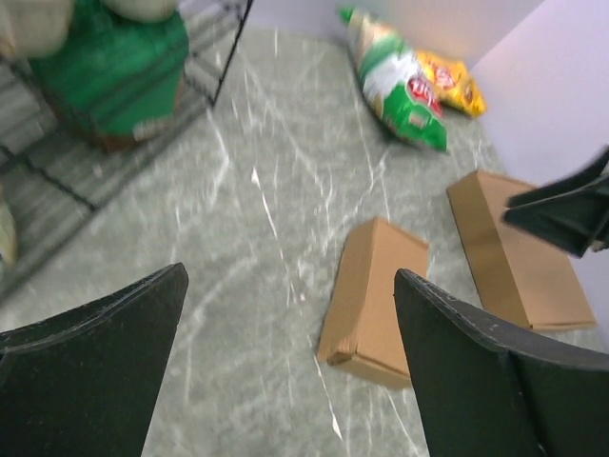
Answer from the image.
So which is further, the surface at (371, 262) or the surface at (60, 354)?
(A) the surface at (60, 354)
(B) the surface at (371, 262)
Answer: B
I need the actual distance from the surface at (63, 253) to the surface at (503, 297), not the on-screen one.
(A) 56.2 cm
(B) 218.9 cm
(C) 110.9 cm
Answer: A
Depth-wise, which is further back, the surface at (508, 384) or the surface at (63, 253)?
(A) the surface at (63, 253)
(B) the surface at (508, 384)
Answer: A
Is the surface at (99, 66) at a shallower depth than the surface at (284, 374)?
(A) Yes
(B) No
Answer: A
Is the surface at (503, 297) in excess of 100 cm from the lens?
(A) No
(B) Yes
Answer: A
The surface at (60, 354) to the surface at (99, 66), how far?
(A) 16.7 cm
(B) 29.2 cm
Answer: B
